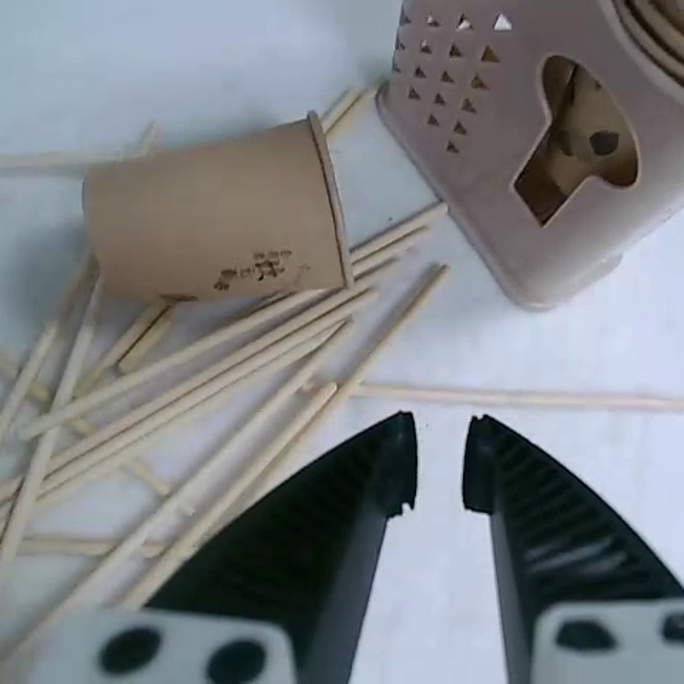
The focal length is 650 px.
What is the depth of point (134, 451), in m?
0.26
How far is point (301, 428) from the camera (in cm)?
27.9
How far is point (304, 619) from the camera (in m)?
0.08
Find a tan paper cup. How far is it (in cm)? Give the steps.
Pixel: (235, 217)
Endpoints: (97, 256), (338, 196)
Apparent span = sqrt((338 - 97)**2 + (256 - 196)**2) = 248 px
Physical span ~ 8.8 cm
Depth = focal length * physical span / apparent span = 650 * 8.8 / 248 = 23.1 cm
